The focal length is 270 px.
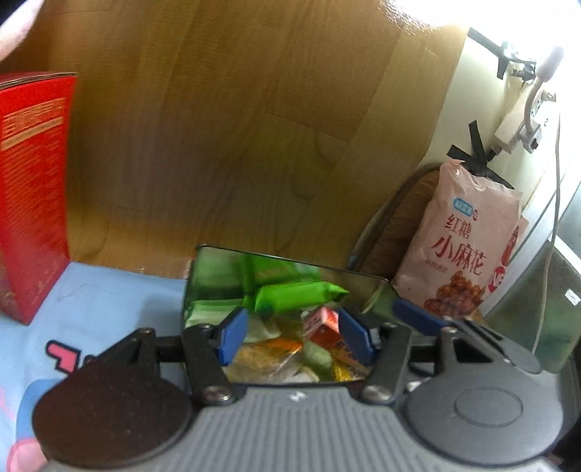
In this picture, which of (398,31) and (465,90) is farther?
(465,90)

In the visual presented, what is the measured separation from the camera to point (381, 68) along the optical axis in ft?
0.66

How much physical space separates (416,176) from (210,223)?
10.19 inches

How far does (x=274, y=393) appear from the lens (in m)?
0.06

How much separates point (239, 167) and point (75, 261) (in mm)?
209

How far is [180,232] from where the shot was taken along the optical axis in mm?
276

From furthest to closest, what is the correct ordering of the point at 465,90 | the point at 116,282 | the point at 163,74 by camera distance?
1. the point at 465,90
2. the point at 116,282
3. the point at 163,74

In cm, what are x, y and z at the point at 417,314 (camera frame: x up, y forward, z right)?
(-4.9, 18.7, 9.1)

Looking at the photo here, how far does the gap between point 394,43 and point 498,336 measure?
27.7cm

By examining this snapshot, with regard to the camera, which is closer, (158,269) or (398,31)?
(398,31)

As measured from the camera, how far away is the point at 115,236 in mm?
251

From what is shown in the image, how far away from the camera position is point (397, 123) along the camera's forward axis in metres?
0.24

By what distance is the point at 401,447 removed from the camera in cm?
4.2

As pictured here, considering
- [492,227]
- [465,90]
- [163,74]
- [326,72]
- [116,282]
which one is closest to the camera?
[163,74]

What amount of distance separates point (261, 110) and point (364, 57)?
0.355ft

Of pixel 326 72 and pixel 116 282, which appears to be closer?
pixel 326 72

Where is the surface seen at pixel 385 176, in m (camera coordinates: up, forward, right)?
(0.082, 0.285, 0.099)

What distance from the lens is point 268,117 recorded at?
0.22 metres

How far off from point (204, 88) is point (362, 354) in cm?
22.5

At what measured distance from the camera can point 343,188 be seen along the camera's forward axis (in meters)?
0.29

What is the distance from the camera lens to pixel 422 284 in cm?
32.5

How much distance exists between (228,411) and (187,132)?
0.744ft

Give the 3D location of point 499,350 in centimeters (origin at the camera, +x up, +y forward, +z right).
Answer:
(-7.6, 15.0, 15.2)
